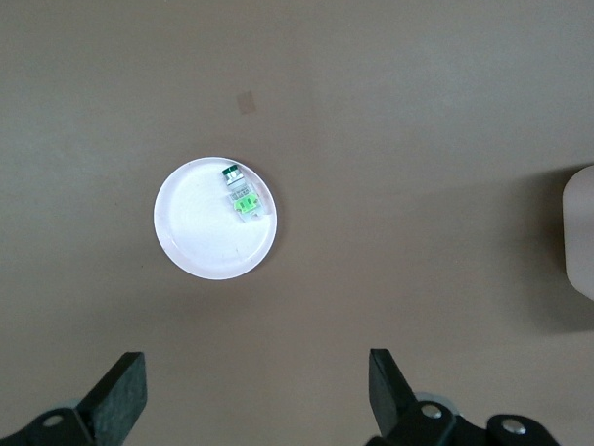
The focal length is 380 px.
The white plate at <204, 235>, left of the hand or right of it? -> Left.
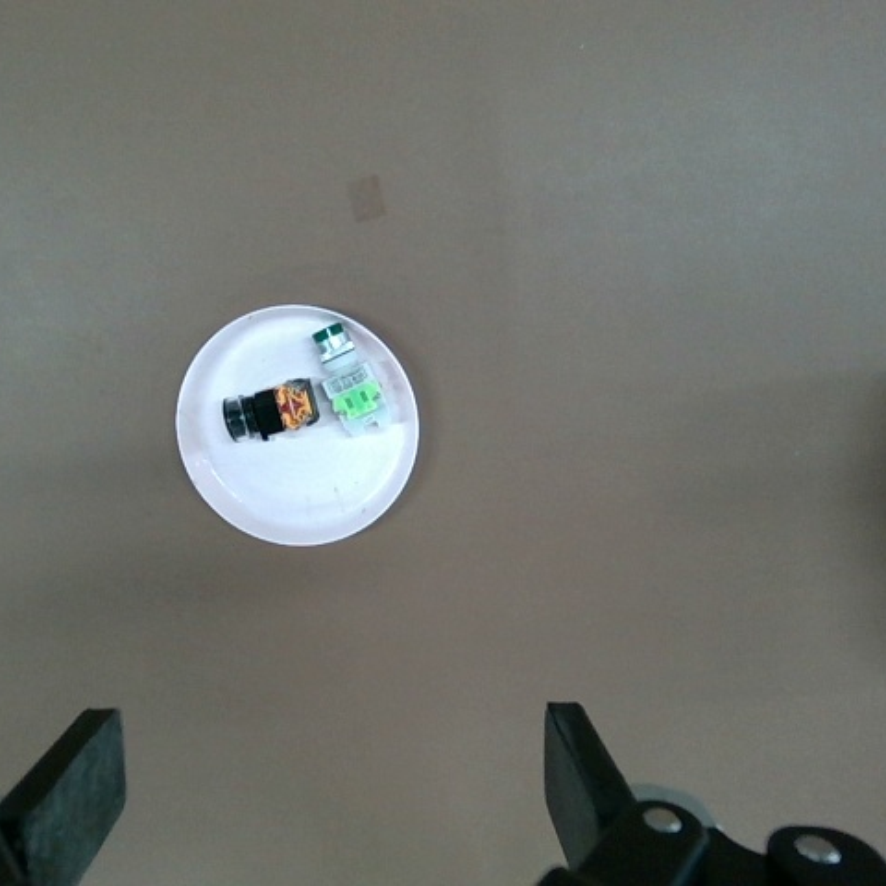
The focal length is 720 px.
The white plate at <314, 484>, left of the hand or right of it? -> Left.
